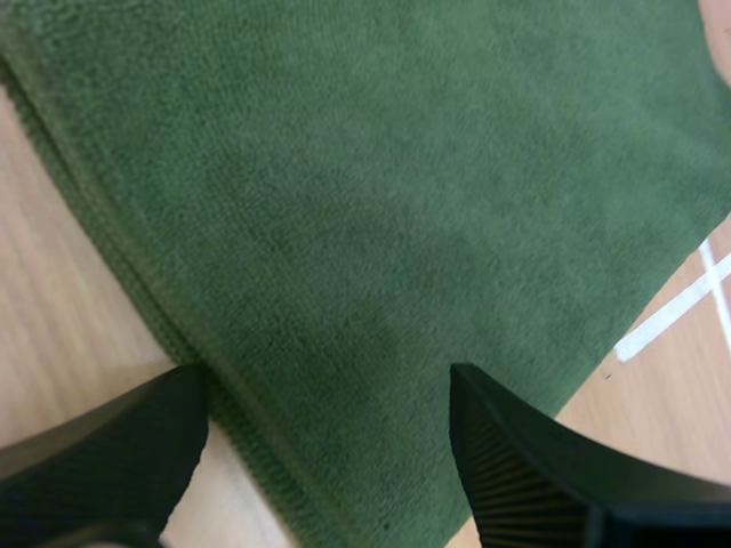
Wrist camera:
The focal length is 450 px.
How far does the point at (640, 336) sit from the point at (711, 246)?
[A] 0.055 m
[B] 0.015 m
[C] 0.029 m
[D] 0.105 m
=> [D]
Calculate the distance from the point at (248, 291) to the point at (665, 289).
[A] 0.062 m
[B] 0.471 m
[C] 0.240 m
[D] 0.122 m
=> [C]
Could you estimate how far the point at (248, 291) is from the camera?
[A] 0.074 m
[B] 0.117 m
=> [B]
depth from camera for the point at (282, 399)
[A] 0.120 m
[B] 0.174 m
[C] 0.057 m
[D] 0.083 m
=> [A]
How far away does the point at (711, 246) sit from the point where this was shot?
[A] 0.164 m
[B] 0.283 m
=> [B]
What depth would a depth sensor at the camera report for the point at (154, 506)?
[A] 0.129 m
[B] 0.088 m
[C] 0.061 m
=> [B]
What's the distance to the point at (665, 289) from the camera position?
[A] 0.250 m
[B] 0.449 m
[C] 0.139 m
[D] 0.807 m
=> [A]
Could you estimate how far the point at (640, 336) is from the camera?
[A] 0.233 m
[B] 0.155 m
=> [A]
